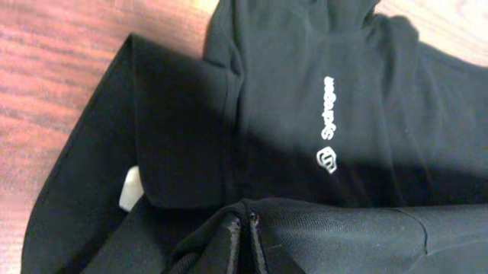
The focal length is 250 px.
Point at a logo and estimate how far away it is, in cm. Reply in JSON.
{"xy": [328, 155], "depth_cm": 22.2}
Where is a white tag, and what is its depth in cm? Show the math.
Position in the image: (130, 187)
Edges: (127, 210), (139, 169)
Apparent size = sqrt((139 - 127)^2 + (210 - 169)^2) = 43 px
Real size: about 2.5 cm
Depth = focal length * real size / apparent size = 250 * 2.5 / 43 = 14.5 cm
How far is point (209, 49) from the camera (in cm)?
19.9
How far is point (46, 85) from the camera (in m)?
0.152
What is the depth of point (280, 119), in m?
0.209
